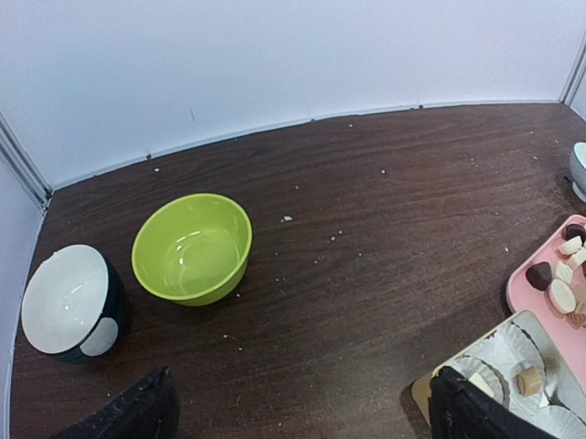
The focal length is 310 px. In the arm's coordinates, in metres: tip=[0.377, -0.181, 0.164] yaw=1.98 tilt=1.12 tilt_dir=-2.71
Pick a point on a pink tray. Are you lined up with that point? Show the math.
Pink tray: pixel (554, 326)
Going straight down, the gripper lands at: (312, 421)
Offset right in the image ≈ 0.250 m
Offset up in the image ≈ 0.055 m
Image right, in the arm's axes = (cos(yaw), sin(yaw)) = (cos(1.98), sin(1.98)) = (-0.398, 0.917)
Image up, in the arm's axes = (-sin(yaw), cos(yaw)) = (-0.917, -0.398)
Move = offset right × image right + offset up × image up = 0.250 × (-0.398, 0.917) + 0.055 × (-0.917, -0.398) = (-0.150, 0.207) m
Goal = tip + move = (0.377, -0.181) + (-0.150, 0.207) = (0.227, 0.026) m
Length of the move = √((-0.150)² + 0.207²) = 0.256 m
Lined up (within 0.02 m)? 0.256 ≥ 0.02, so no
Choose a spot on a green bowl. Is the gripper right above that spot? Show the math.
Green bowl: pixel (192, 247)
Going straight down, the gripper lands at: (312, 421)
Offset right in the image ≈ -0.121 m
Offset up in the image ≈ 0.159 m
Image right, in the arm's axes = (cos(yaw), sin(yaw)) = (cos(1.98), sin(1.98)) = (-0.398, 0.917)
Image up, in the arm's axes = (-sin(yaw), cos(yaw)) = (-0.917, -0.398)
Move = offset right × image right + offset up × image up = -0.121 × (-0.398, 0.917) + 0.159 × (-0.917, -0.398) = (-0.098, -0.174) m
Goal = tip + move = (0.377, -0.181) + (-0.098, -0.174) = (0.279, -0.355) m
Length of the move = √((-0.098)² + (-0.174)²) = 0.200 m
Lined up (within 0.02 m)? 0.200 ≥ 0.02, so no
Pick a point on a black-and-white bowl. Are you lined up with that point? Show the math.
Black-and-white bowl: pixel (74, 301)
Going straight down, the gripper lands at: (312, 421)
Offset right in the image ≈ -0.242 m
Offset up in the image ≈ 0.084 m
Image right, in the arm's axes = (cos(yaw), sin(yaw)) = (cos(1.98), sin(1.98)) = (-0.398, 0.917)
Image up, in the arm's axes = (-sin(yaw), cos(yaw)) = (-0.917, -0.398)
Move = offset right × image right + offset up × image up = -0.242 × (-0.398, 0.917) + 0.084 × (-0.917, -0.398) = (0.019, -0.255) m
Goal = tip + move = (0.377, -0.181) + (0.019, -0.255) = (0.396, -0.436) m
Length of the move = √(0.019² + (-0.255)²) = 0.256 m
Lined up (within 0.02 m)? 0.256 ≥ 0.02, so no
